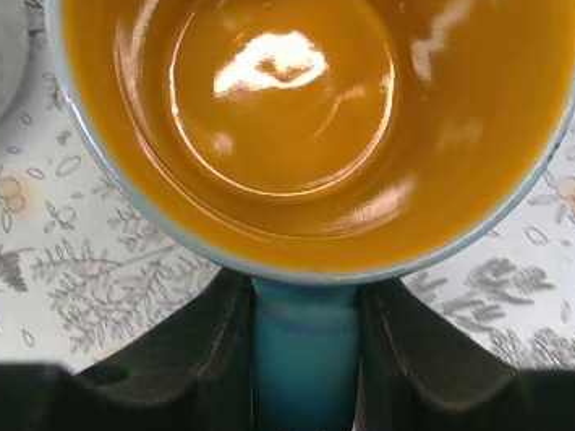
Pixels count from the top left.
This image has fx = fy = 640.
**Which sits closer to the camera, point (109,260) or point (446,72), in this frame?
[1] point (446,72)
[2] point (109,260)**
1

**Tell me which of point (44,175) and point (540,430) is more distant from the lens.
[1] point (540,430)
[2] point (44,175)**
2

**Looking at this photo, what's the depth of point (86,166)?
[1] 0.245 metres
[2] 0.060 metres
[3] 0.096 metres
[4] 0.154 metres**
1

**Point (86,166) to point (44,175), how far?
[1] 0.016 metres
[2] 0.036 metres**
1

**Estimate how far from the lens point (313,389) is.
[1] 0.115 metres
[2] 0.054 metres**
1

